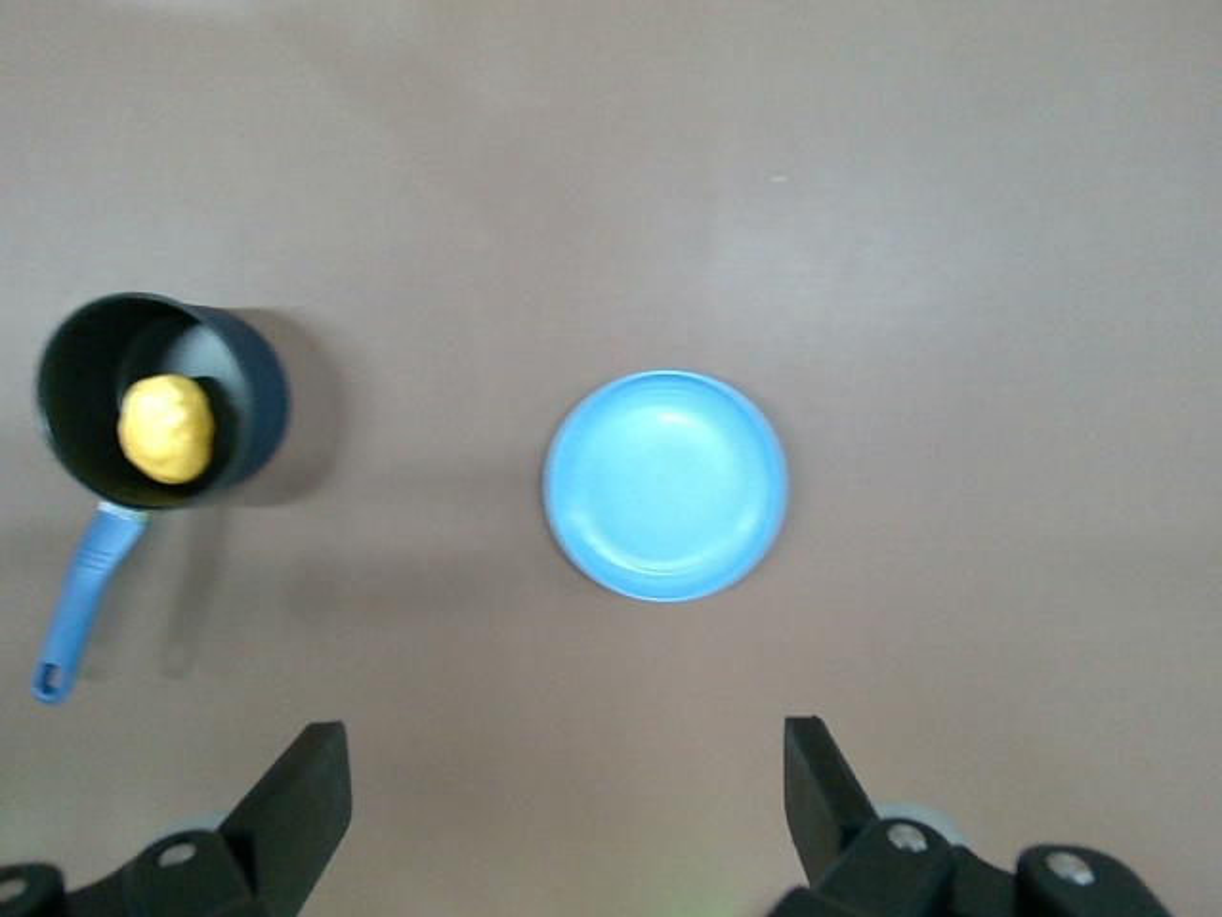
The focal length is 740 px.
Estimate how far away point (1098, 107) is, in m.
0.59
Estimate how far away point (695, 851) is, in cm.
69.4
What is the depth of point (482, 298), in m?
0.63
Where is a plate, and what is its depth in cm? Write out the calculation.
Location: (663, 476)
Edge pixels: (545, 486), (785, 486)
Span in the image = 785 − 545 = 240 px
Physical span ≈ 20.1 cm
Depth = focal length × physical span ÷ span in the image = 740 × 20.1 ÷ 240 = 62.0 cm
